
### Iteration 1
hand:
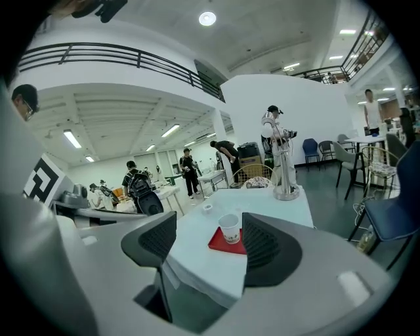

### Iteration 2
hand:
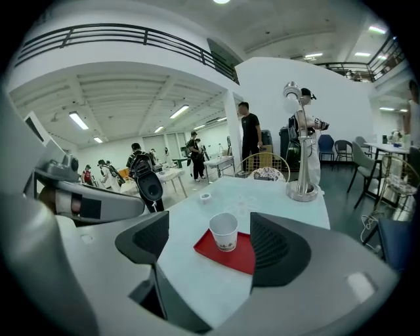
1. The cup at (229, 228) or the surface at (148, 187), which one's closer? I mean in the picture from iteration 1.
The cup at (229, 228) sits closer.
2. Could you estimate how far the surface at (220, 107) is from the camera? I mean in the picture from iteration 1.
Close to 2.99 m.
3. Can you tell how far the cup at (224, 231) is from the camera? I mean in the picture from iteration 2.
Close to 0.24 m.
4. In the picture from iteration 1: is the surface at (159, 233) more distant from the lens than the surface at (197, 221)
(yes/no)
No.
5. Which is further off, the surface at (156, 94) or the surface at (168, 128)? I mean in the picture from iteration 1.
the surface at (168, 128)
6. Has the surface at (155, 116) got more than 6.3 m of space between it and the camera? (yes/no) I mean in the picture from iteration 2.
No.
